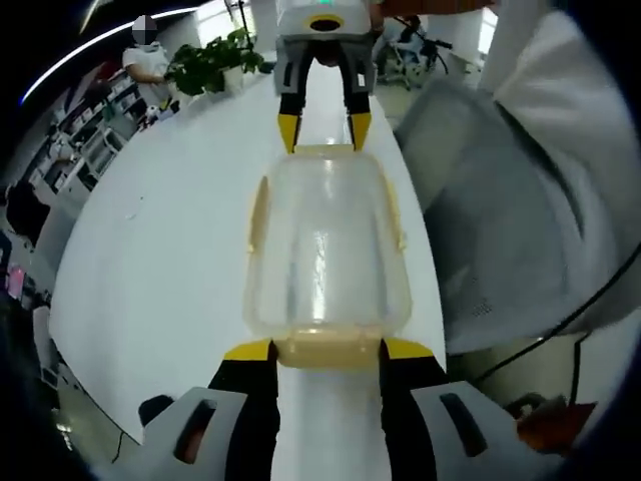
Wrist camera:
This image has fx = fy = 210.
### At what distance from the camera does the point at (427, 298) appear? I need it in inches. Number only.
9.0

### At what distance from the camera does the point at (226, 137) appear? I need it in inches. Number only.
17.2

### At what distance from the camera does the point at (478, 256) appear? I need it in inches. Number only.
8.2

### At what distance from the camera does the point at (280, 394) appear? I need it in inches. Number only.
7.2

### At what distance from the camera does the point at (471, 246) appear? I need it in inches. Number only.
8.8

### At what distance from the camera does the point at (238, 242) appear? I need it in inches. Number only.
11.1

